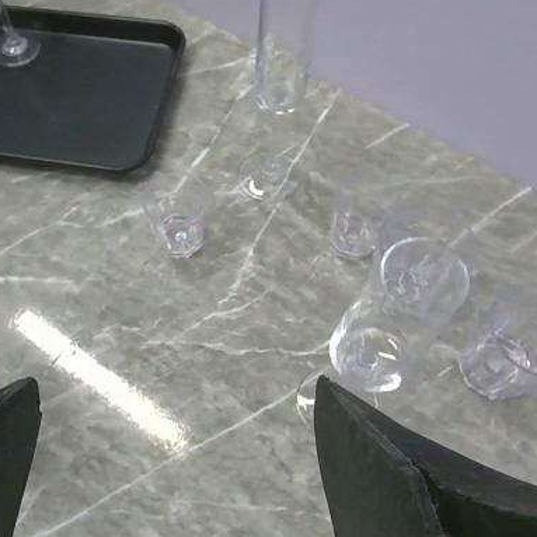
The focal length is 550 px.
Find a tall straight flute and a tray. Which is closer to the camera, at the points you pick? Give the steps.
Tall straight flute: pixel (286, 31), depth ≈ 42.5 cm
Tray: pixel (87, 105), depth ≈ 67.0 cm
Comparison: 42.5 < 67.0
Answer: tall straight flute
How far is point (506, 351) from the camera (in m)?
0.522
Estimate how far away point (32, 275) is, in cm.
58.0
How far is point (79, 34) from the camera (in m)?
0.720
